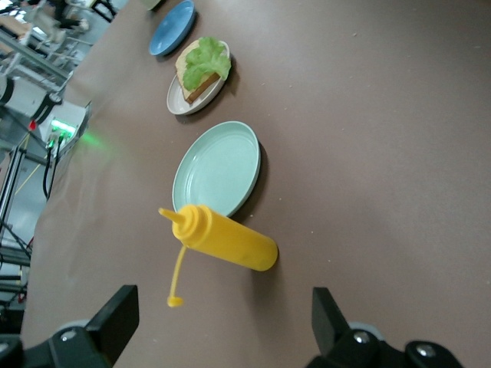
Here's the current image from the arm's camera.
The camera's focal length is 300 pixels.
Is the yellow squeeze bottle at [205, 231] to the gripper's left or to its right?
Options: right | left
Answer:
left
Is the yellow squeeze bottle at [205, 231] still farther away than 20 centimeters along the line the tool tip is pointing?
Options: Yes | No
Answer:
No
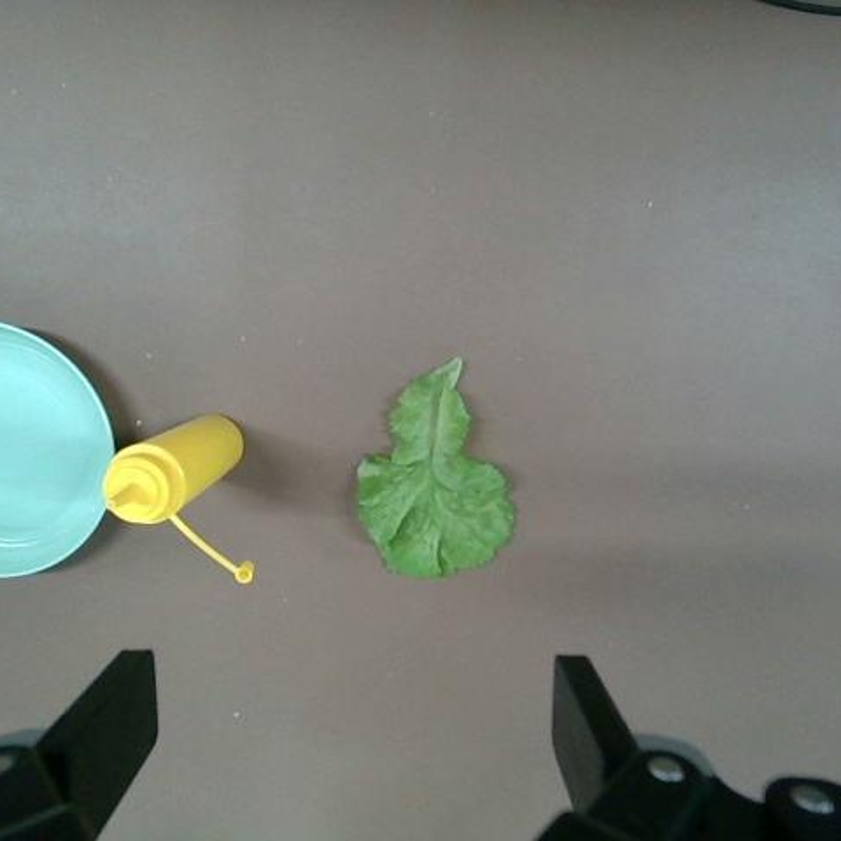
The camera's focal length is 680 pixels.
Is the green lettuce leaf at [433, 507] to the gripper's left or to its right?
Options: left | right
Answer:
right
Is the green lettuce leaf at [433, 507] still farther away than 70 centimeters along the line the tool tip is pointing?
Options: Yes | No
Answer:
No
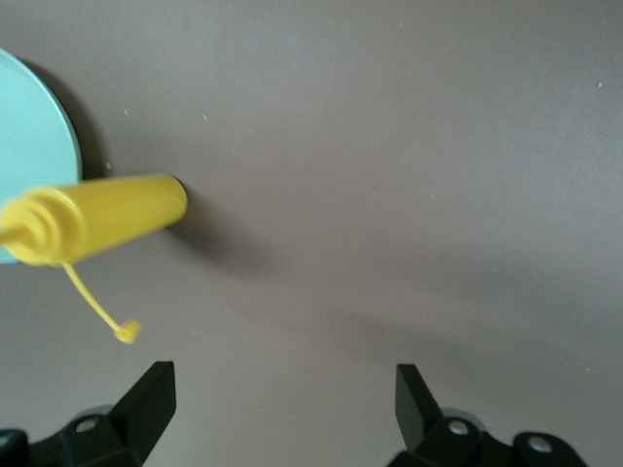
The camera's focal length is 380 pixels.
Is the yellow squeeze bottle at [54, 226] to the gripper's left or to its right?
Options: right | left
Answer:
left
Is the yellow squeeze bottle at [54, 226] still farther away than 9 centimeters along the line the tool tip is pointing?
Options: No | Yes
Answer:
No
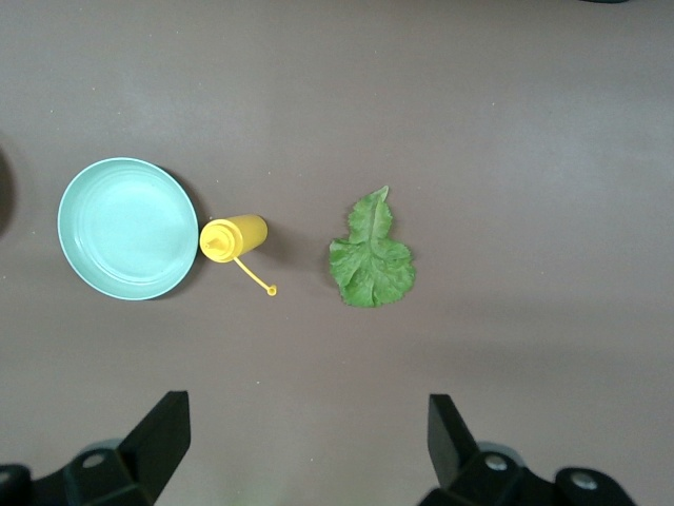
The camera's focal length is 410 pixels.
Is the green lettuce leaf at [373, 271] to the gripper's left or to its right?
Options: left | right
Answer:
right
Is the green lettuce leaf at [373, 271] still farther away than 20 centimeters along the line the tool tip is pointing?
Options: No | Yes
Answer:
Yes
